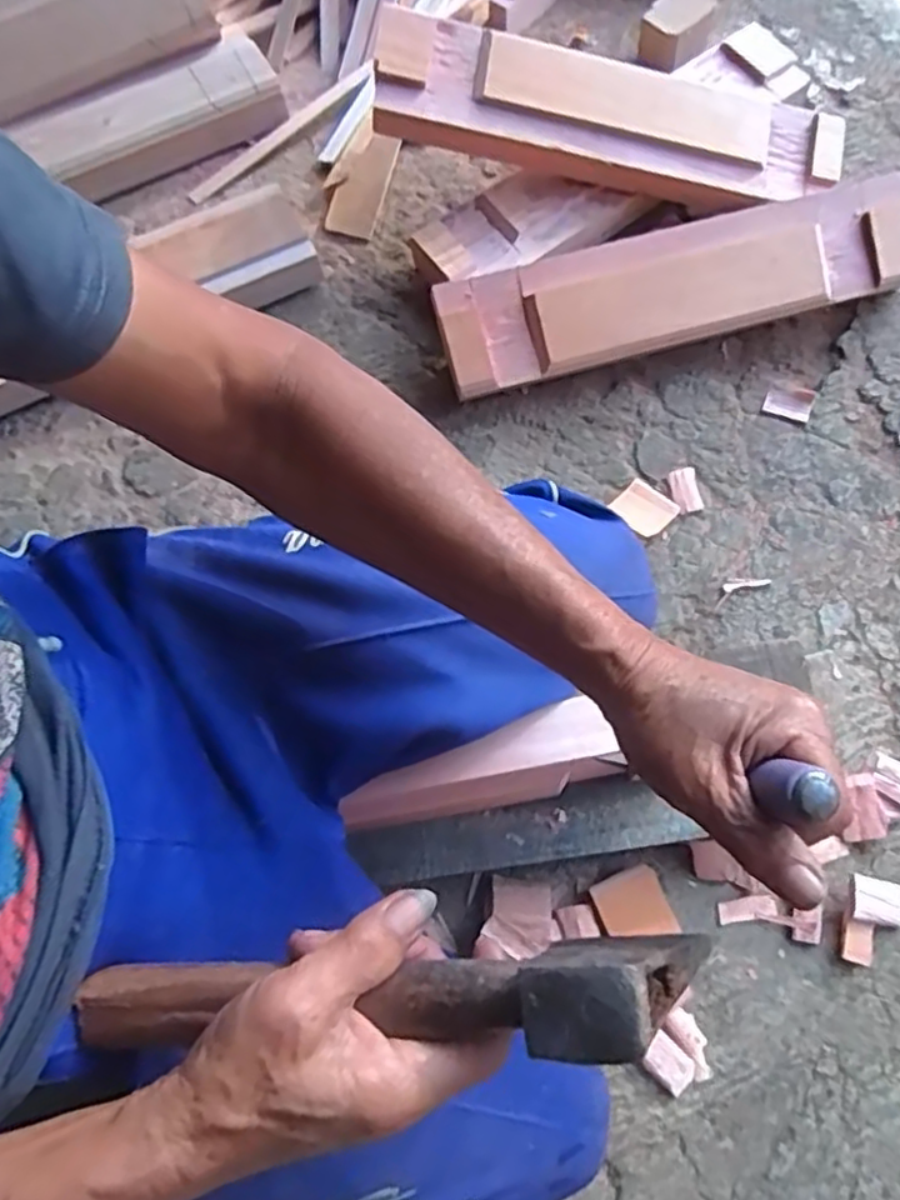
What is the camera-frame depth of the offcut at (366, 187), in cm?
92.2
